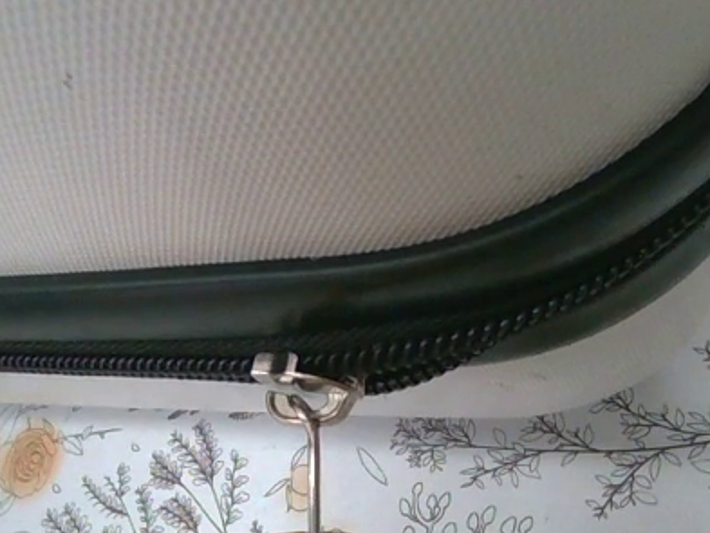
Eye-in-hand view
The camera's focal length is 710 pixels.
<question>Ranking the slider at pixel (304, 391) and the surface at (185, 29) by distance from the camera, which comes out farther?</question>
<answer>The slider at pixel (304, 391) lies farther out.</answer>
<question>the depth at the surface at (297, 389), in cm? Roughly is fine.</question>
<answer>Roughly 9 centimeters.</answer>
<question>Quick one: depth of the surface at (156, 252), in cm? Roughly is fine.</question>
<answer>Looks like 9 centimeters.</answer>
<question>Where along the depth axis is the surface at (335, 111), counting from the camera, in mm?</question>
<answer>Roughly 68 millimeters.</answer>
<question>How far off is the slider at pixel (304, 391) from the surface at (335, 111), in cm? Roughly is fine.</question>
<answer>Looks like 4 centimeters.</answer>
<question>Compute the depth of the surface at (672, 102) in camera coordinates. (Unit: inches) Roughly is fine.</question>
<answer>It's 3 inches away.</answer>
